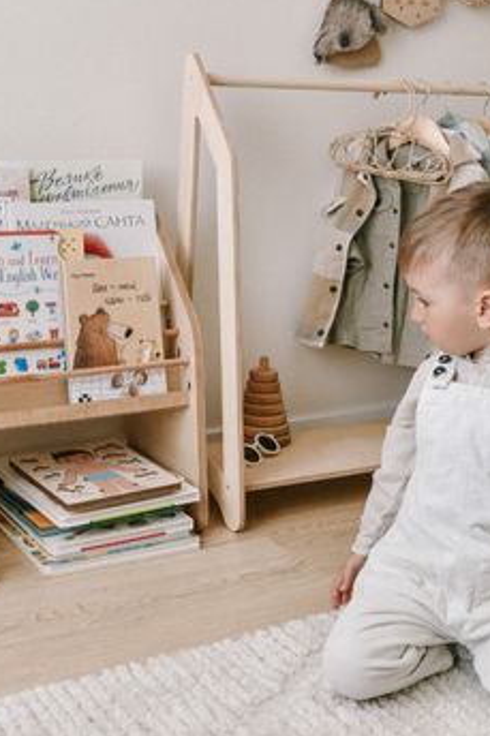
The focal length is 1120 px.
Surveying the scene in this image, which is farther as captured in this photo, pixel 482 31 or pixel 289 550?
pixel 482 31

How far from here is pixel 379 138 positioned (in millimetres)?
2371

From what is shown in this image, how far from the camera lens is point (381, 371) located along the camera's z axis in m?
2.66

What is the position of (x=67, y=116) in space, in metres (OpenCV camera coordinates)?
(-0.35, -0.49, 2.17)

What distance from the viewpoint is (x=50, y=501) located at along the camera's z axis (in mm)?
1985

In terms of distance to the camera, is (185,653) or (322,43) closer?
(185,653)

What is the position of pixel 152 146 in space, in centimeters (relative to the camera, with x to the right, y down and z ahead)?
(-19, -45, 226)

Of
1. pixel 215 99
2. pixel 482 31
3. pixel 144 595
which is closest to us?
pixel 144 595

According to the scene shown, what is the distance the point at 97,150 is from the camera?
2212 millimetres

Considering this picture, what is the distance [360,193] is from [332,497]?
637 millimetres

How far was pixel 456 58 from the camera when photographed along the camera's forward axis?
262 cm

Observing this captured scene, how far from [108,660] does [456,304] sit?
0.69 metres

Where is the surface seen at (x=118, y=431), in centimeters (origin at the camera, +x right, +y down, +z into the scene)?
(-26, 13, 236)

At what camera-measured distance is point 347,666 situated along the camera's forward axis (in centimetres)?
148

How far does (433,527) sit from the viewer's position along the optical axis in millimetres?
1512

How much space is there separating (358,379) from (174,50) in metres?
0.88

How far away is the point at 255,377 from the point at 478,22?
1.06 meters

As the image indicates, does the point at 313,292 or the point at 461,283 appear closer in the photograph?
the point at 461,283

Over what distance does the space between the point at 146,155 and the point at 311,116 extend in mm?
415

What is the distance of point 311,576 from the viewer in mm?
1925

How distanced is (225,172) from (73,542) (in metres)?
0.69

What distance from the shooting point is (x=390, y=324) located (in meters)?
2.38

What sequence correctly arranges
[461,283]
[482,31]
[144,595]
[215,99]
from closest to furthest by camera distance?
[461,283] → [144,595] → [215,99] → [482,31]
